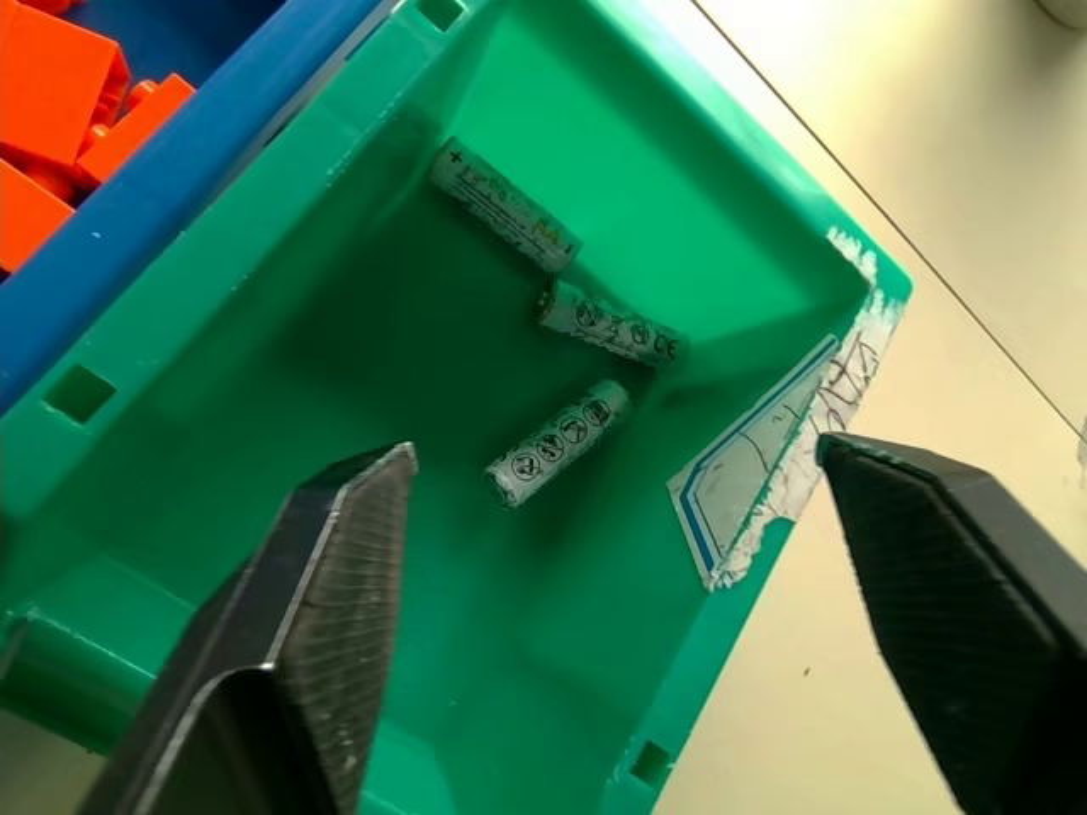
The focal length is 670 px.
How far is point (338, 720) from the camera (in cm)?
6.4
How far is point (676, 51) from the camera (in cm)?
14.1
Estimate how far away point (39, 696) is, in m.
0.11
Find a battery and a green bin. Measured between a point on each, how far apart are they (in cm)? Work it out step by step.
Battery: at (561, 442), depth ≈ 20.2 cm
Green bin: at (333, 314), depth ≈ 18.7 cm
Difference in the image plane ≈ 7.4 cm
Depth difference = 20.2 - 18.7 = 1.5 cm
Distance = sqrt(difference in the image plane^2 + depth difference^2) = sqrt(7.4^2 + 1.5^2) = 7.6 cm
